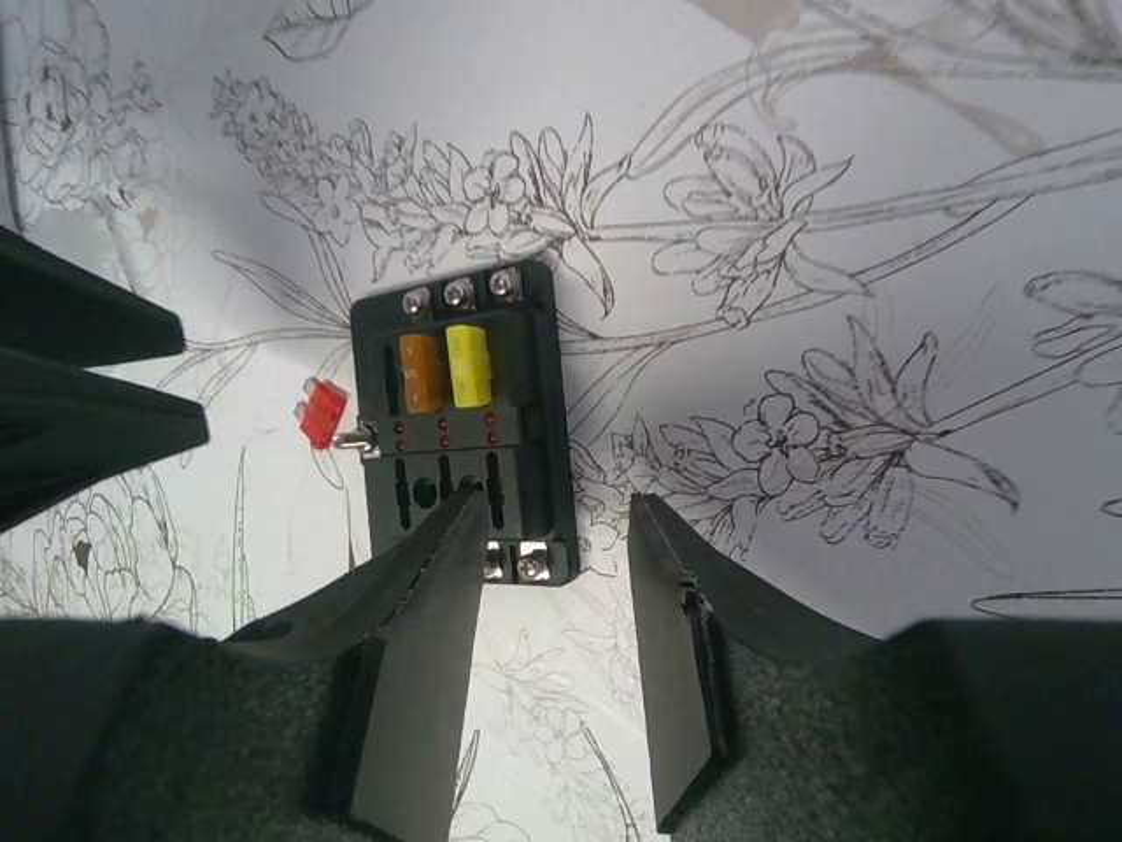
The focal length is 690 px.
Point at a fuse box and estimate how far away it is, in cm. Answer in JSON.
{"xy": [458, 355], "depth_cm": 16.1}
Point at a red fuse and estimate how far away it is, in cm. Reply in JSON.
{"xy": [318, 413], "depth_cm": 22.6}
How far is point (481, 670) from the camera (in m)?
0.201
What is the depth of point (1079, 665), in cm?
3.4
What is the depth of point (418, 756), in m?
0.082
